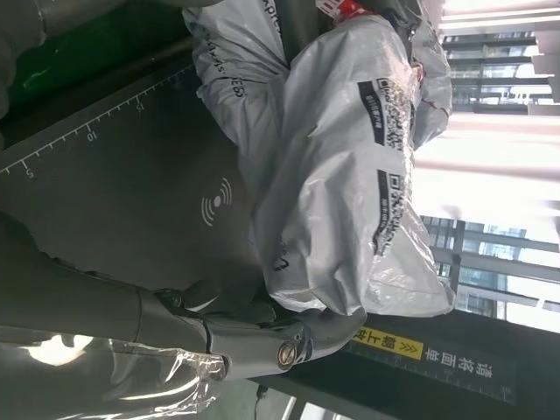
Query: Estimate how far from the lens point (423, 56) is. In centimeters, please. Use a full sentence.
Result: In camera coordinates, point (423, 56) has a depth of 47.1 centimeters.
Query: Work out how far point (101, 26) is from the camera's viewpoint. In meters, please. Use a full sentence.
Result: The distance between the lens and point (101, 26) is 0.263 meters.
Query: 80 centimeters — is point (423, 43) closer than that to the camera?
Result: yes
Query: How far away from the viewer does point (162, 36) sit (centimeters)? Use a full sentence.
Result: The depth of point (162, 36) is 30.8 centimeters.
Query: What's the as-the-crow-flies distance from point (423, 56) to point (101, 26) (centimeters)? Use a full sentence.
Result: Measured in 3D, the distance from point (423, 56) to point (101, 26) is 37.2 centimeters.
